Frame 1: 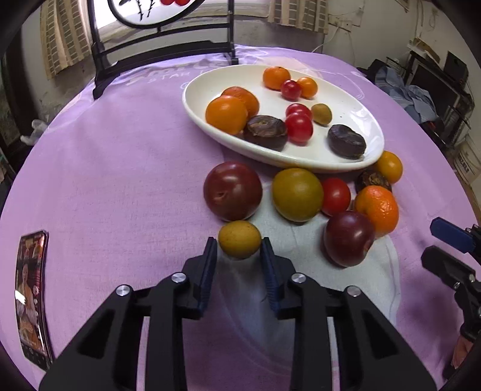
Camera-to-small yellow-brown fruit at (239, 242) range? 10.9 cm
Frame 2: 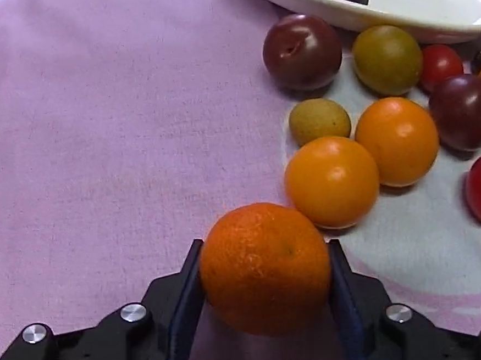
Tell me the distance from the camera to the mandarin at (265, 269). 8.9 cm
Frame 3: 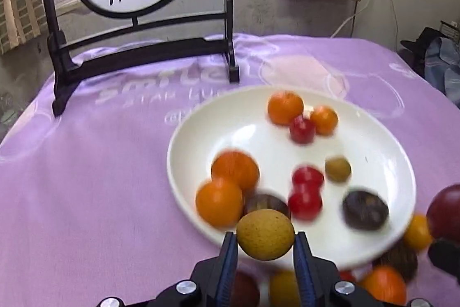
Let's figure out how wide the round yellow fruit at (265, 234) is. 2.6 cm
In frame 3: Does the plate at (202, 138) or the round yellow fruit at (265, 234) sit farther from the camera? The plate
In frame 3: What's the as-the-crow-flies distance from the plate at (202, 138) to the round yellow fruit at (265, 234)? 19.5 cm
